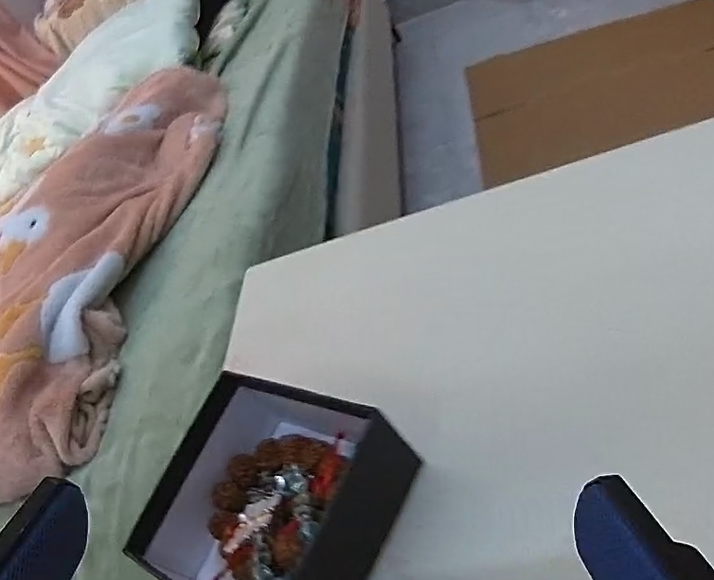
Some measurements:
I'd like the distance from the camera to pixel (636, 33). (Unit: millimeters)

Approximately 1138 mm.

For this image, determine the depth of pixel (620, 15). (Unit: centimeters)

Approximately 121.1 cm.

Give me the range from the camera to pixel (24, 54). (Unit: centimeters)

Approximately 169.2 cm.

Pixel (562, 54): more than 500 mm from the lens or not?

Yes.

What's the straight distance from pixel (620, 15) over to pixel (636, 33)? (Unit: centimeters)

Approximately 10.9 cm.

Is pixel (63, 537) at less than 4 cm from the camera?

No.

